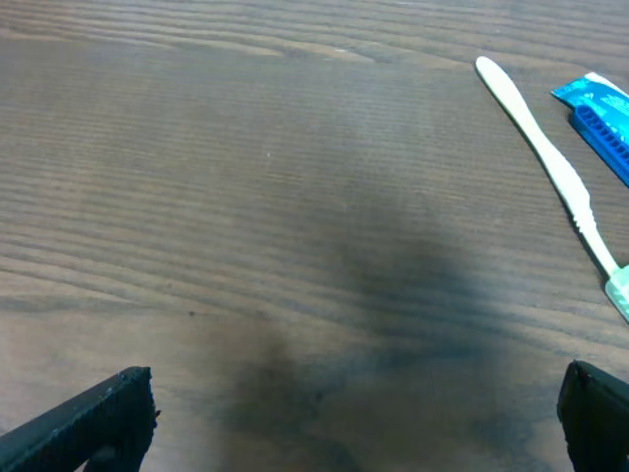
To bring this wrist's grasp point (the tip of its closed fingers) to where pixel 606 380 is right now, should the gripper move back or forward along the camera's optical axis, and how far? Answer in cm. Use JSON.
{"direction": "back", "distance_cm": 1.7}

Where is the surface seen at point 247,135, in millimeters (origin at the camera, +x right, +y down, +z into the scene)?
(-39, -58, 251)

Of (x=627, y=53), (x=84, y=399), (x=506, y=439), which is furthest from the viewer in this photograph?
(x=627, y=53)

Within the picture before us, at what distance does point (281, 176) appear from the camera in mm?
234

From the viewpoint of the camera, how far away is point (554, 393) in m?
0.166

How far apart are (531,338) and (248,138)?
0.595ft

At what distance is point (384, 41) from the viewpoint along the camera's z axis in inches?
11.22

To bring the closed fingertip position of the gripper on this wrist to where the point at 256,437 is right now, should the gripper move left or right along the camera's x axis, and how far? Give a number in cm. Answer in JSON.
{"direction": "left", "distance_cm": 3.0}

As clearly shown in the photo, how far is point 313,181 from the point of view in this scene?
230mm

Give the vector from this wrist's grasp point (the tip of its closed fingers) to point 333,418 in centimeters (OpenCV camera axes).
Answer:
(0.1, 4.0, 7.5)

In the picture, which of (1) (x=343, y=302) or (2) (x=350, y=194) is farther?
(2) (x=350, y=194)

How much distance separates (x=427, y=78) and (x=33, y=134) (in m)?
0.242

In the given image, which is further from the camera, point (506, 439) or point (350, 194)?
point (350, 194)

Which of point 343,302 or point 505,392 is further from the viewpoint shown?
point 343,302

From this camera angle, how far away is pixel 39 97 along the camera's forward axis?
0.283 metres

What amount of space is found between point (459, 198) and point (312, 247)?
0.080m

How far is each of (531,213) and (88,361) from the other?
0.220 meters

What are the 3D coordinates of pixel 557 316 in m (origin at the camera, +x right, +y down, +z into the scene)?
(0.109, 0.036, 0.181)

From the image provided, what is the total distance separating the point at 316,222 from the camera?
217 millimetres

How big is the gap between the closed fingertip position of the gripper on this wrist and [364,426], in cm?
8.5

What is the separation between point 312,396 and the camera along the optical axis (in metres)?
0.176

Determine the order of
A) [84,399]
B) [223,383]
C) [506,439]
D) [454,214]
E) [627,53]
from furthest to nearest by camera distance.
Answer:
1. [627,53]
2. [454,214]
3. [223,383]
4. [506,439]
5. [84,399]

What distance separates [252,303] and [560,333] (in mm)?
138

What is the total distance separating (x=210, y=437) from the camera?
0.565 feet

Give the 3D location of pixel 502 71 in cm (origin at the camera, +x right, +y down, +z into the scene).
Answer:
(11.8, -10.3, 25.7)

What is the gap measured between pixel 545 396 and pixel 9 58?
38.1 cm

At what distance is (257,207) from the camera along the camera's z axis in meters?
0.225
